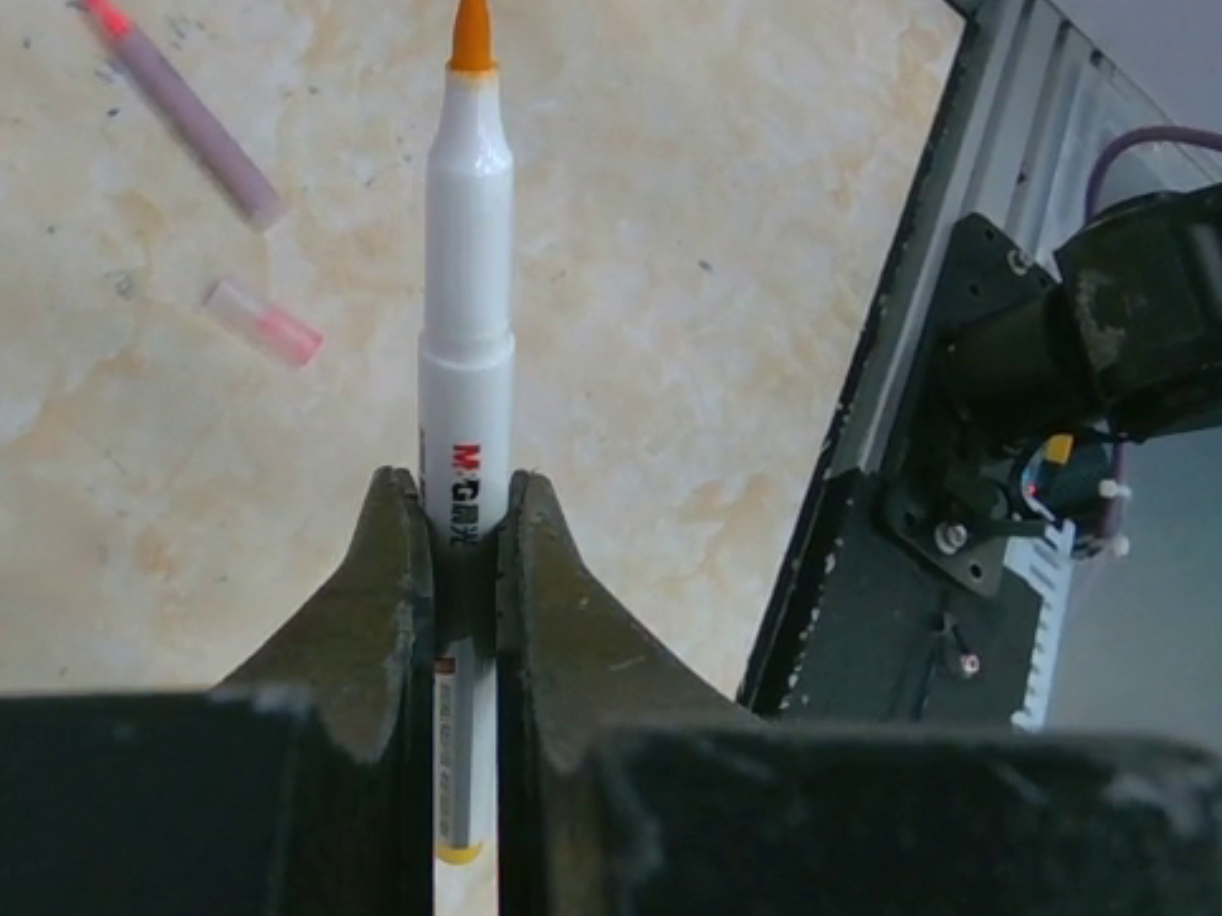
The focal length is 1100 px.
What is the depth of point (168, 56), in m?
0.39
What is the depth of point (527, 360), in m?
0.42
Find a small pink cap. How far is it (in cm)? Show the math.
Position in the image: (236, 307)
Edge pixels: (211, 293), (313, 354)
Apparent size = sqrt((313 - 211)**2 + (354 - 293)**2) = 119 px
True size ~ 3.9 cm
Depth = focal length * true size / apparent size = 1100 * 3.9 / 119 = 36.1 cm
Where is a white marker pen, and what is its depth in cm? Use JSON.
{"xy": [466, 340], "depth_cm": 10.8}
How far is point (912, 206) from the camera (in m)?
0.56
